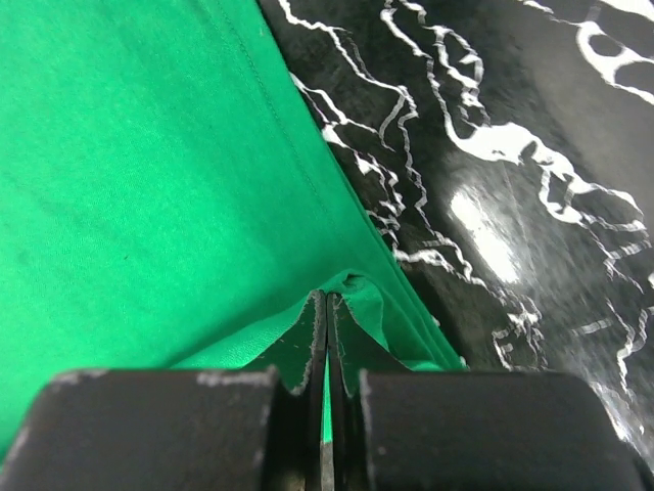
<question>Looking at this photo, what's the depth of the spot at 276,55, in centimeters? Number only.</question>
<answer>16.9</answer>
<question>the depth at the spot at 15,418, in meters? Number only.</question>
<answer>0.282</answer>
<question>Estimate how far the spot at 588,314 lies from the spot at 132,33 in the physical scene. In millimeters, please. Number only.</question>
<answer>241</answer>
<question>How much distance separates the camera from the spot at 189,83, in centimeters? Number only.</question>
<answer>18.1</answer>
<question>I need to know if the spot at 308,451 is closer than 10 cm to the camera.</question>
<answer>Yep</answer>
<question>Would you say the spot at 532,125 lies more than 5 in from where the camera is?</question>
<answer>Yep</answer>
